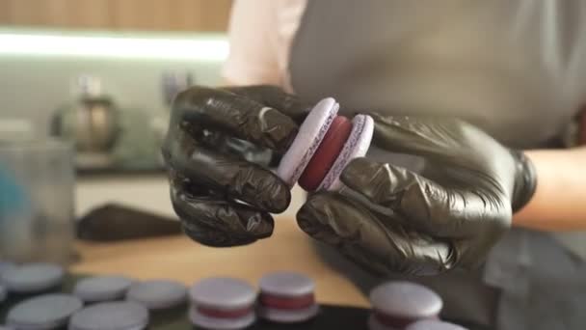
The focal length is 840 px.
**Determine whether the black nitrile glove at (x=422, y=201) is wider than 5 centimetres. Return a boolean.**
True

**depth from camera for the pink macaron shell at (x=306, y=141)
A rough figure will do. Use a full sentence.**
Relative to the camera, the pink macaron shell at (x=306, y=141) sits at a depth of 48 centimetres.

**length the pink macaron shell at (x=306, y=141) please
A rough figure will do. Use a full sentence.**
Judging from the image, the pink macaron shell at (x=306, y=141) is about 5 centimetres long.

